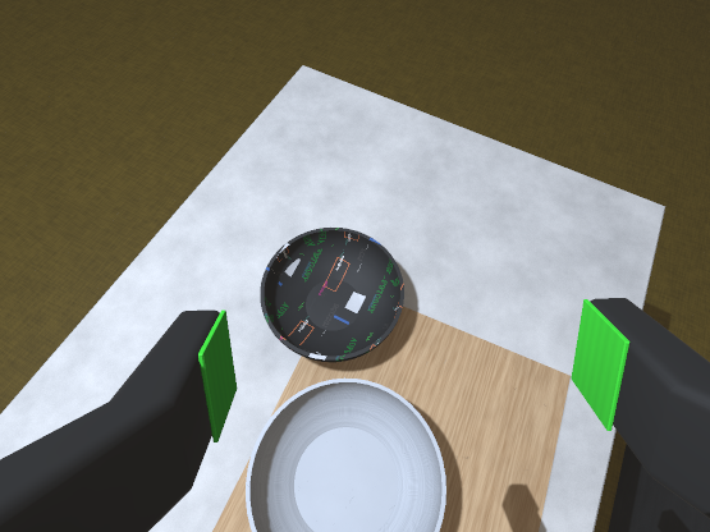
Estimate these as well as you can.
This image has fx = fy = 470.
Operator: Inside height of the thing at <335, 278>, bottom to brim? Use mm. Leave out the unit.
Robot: 40
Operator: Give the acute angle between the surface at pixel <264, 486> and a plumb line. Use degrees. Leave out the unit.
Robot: 33
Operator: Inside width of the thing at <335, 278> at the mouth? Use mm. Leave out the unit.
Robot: 133
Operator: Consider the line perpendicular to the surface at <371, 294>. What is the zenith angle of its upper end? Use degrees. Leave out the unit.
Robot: 27
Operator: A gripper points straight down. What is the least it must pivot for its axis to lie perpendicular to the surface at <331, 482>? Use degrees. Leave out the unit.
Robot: 0
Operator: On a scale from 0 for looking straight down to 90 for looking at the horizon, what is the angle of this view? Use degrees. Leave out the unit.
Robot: 27
